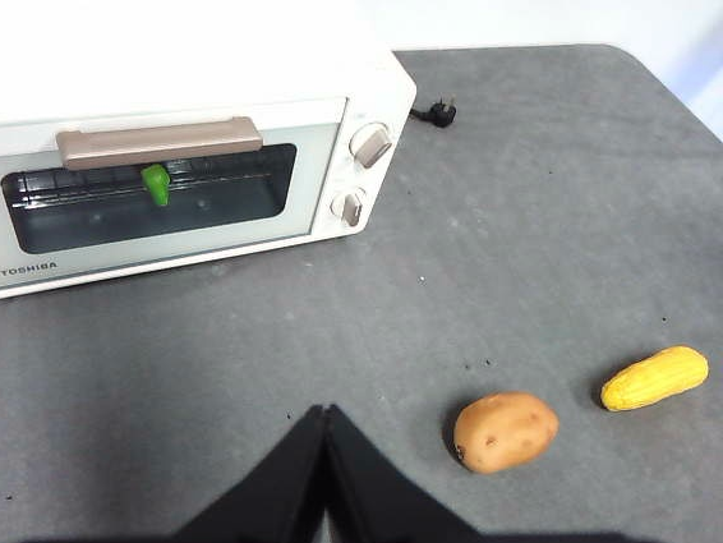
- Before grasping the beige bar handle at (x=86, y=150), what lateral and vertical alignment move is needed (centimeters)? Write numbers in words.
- left by fifteen centimetres / up by three centimetres
